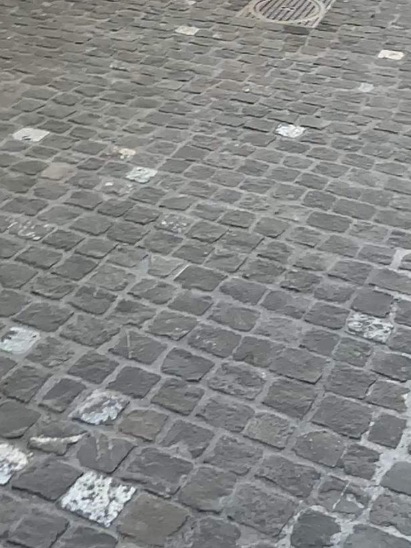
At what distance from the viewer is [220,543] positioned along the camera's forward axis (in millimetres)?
1858

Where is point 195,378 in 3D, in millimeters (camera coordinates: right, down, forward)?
(-20, 215, 2243)

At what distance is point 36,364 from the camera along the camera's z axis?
7.42ft

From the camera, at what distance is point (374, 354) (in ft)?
7.70

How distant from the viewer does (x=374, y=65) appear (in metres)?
4.01

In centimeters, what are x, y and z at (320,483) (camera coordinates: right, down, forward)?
(21, 38, 199)

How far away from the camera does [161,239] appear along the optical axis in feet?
8.96

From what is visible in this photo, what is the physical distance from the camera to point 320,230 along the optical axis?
2.82 m

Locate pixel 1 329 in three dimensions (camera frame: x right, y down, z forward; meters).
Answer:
(-0.44, 0.12, 2.36)

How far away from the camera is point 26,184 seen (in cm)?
297

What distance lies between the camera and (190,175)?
307 cm

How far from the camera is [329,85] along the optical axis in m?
3.79
